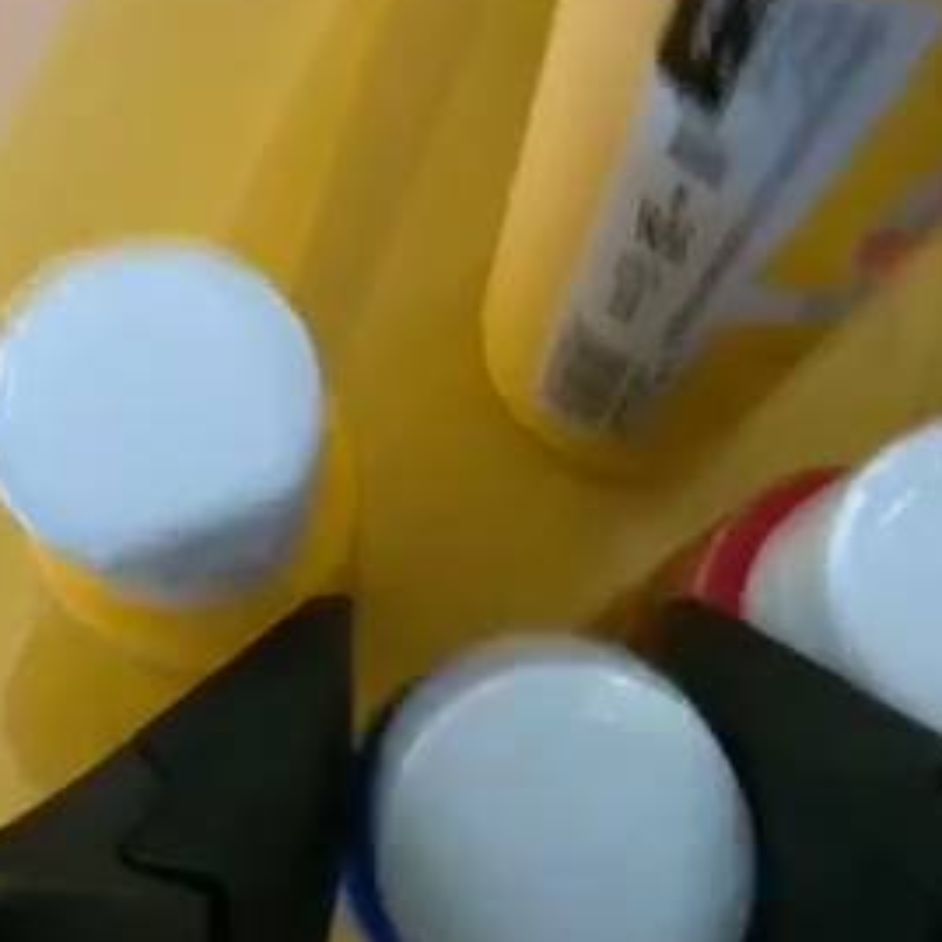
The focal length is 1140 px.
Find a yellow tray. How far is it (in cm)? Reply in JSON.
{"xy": [274, 110], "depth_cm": 20.6}
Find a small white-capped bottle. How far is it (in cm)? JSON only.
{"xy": [148, 414], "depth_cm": 8.4}
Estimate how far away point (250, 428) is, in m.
0.085
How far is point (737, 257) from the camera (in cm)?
10.9
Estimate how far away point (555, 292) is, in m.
0.143
